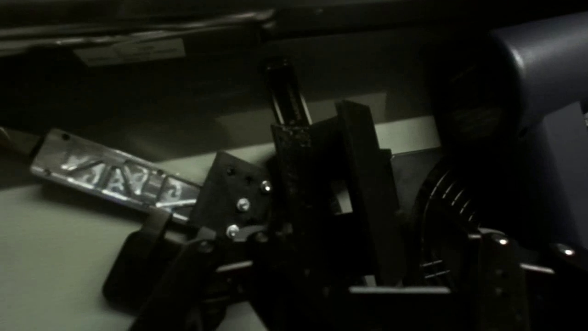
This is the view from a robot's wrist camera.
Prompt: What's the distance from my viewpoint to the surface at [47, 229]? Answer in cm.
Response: 14 cm

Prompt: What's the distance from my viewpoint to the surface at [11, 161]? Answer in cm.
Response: 14 cm

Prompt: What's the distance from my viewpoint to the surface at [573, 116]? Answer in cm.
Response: 15 cm

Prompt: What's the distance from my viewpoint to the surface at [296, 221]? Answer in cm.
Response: 14 cm

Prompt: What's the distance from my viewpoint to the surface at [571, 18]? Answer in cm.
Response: 15 cm

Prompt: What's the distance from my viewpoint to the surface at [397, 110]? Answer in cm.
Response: 19 cm

